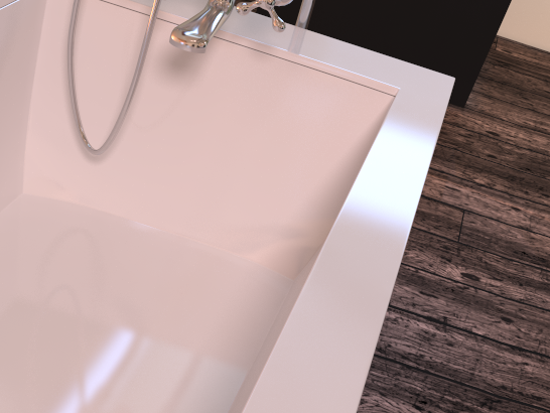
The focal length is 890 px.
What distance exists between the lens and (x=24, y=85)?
5.30ft

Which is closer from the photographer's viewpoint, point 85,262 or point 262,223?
point 85,262

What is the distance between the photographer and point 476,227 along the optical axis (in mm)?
2590

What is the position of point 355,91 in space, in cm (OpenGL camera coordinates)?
(14, 20, -153)

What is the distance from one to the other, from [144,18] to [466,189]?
1.49m

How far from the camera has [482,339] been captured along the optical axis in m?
2.11

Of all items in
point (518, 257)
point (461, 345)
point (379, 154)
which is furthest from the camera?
point (518, 257)

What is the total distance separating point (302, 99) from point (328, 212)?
0.21 meters

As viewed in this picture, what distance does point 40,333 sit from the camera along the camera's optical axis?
1.36 metres

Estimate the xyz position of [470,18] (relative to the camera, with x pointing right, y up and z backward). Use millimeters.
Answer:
(706, 677, -3211)

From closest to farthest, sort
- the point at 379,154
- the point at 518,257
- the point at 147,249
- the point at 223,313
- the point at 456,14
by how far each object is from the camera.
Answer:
1. the point at 379,154
2. the point at 223,313
3. the point at 147,249
4. the point at 518,257
5. the point at 456,14

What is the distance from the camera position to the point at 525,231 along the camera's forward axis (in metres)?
2.64

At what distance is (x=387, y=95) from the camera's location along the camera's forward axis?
1.52 meters

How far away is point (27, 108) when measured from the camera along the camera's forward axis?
5.42 feet

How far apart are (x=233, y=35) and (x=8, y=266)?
532 millimetres

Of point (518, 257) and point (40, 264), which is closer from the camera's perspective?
point (40, 264)

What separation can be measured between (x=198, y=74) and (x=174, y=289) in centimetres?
38

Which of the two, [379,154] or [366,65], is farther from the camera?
[366,65]

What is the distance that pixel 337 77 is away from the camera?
1534mm

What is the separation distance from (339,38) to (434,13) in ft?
1.21

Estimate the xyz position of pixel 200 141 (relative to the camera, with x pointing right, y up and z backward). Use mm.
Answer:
(-130, 115, -1617)

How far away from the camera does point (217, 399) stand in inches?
51.9

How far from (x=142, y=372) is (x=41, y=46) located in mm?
634
